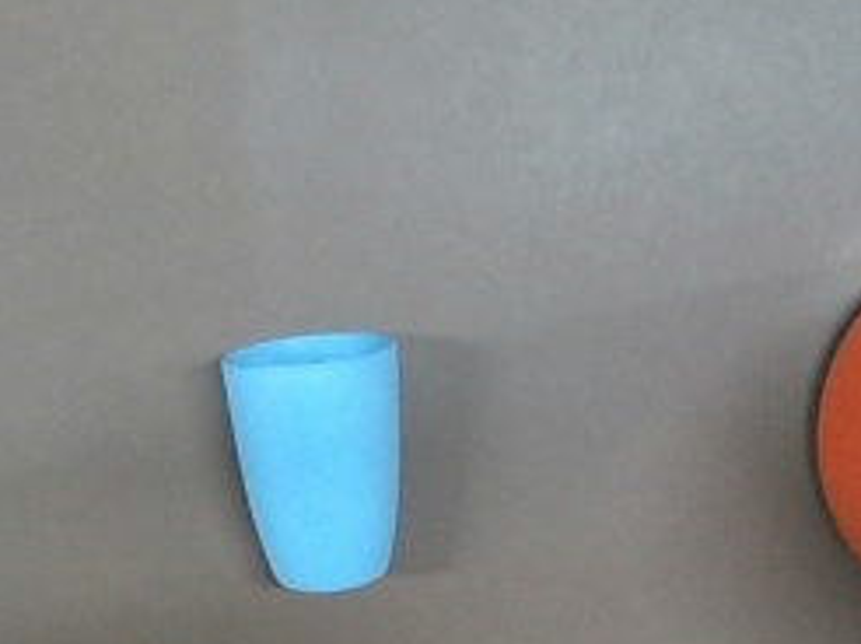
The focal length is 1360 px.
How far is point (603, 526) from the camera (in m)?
0.647
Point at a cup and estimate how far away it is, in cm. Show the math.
Location: (306, 397)
Edges: (239, 463), (397, 463)
Span in pixels = 397 - 239 = 158 px
True span: about 6.9 cm
Depth = focal length * true span / span in pixels = 1360 * 6.9 / 158 = 59.4 cm
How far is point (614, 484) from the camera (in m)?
0.644
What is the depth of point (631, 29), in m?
0.613
